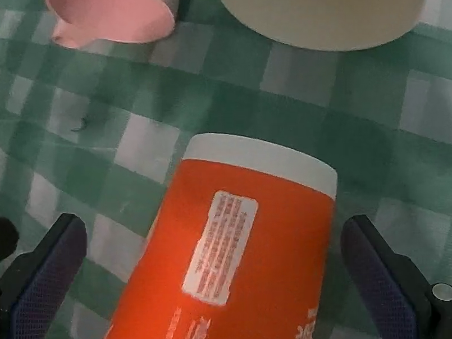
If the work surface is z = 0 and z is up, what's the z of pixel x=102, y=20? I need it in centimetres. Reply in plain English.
Measured up from the work surface, pixel x=102, y=20 is at 1.6 centimetres.

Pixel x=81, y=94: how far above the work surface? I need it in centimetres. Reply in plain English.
Measured up from the work surface, pixel x=81, y=94 is at 0.0 centimetres.

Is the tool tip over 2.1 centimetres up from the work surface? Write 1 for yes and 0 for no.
1

